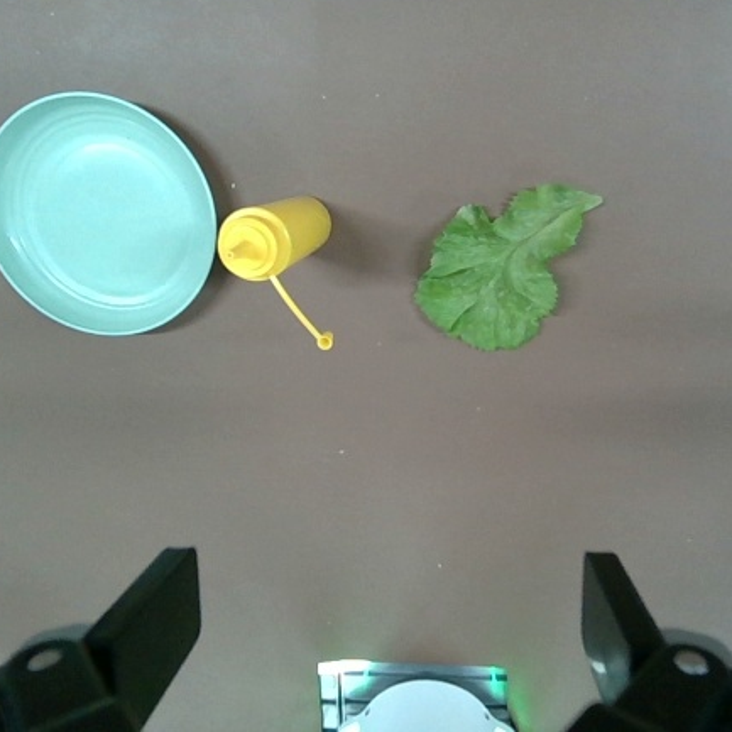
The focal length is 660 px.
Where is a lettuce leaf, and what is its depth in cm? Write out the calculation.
Location: (499, 266)
Edge pixels: (465, 341), (533, 188)
Apparent size = sqrt((533 - 465)**2 + (341 - 188)**2) = 167 px
Actual size ~ 14.1 cm
Distance from the camera = focal length * actual size / apparent size = 660 * 14.1 / 167 = 55.7 cm
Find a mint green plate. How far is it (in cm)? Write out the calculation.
Location: (97, 213)
Edge pixels: (97, 93), (97, 333)
Apparent size = 333 - 93 = 240 px
Actual size ~ 19.8 cm
Distance from the camera = focal length * actual size / apparent size = 660 * 19.8 / 240 = 54.5 cm
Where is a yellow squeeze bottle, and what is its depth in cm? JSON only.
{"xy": [274, 239], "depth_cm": 40.6}
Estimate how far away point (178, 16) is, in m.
0.511
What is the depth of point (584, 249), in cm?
55.0
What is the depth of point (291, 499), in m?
0.627
